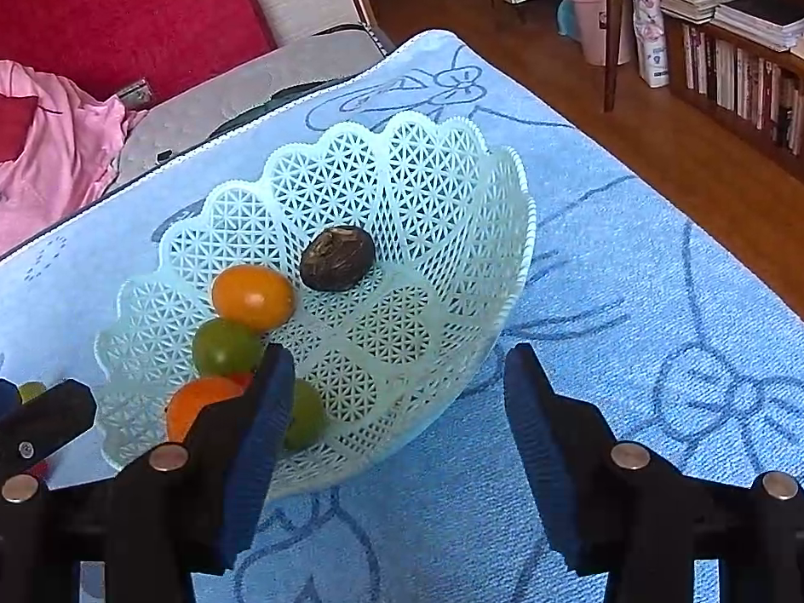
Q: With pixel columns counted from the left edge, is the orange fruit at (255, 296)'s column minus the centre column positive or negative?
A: Negative
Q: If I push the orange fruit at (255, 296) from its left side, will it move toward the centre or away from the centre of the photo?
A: Toward the centre
